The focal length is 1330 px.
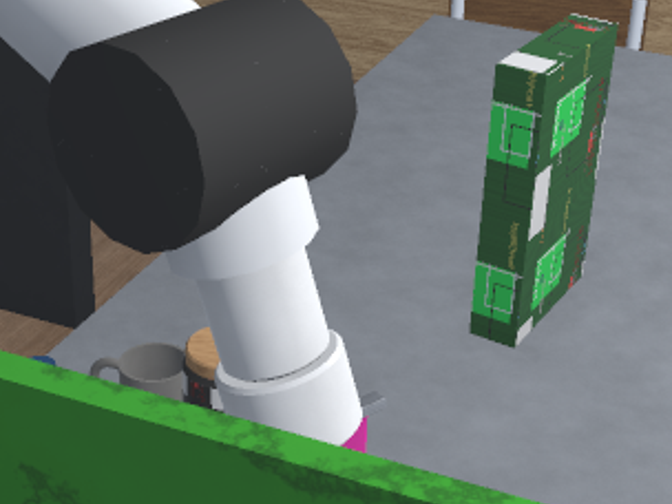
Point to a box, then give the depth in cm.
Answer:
[540, 175], 138.8 cm

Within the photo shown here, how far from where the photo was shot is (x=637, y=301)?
5.167 feet

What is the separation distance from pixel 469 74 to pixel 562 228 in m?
0.750

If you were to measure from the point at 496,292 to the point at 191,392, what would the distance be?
0.420 meters

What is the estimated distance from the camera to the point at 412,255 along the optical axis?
165.5cm

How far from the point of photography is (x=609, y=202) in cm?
180.4

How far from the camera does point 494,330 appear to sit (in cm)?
148.0

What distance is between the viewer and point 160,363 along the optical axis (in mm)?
1335

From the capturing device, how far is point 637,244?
5.582 ft

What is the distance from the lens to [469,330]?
1499 mm

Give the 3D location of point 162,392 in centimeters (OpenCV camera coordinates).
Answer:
(-16.4, 13.3, 127.4)

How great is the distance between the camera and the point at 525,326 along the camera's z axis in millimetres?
1486

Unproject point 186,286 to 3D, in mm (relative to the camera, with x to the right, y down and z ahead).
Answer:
(-175, 40, 1570)
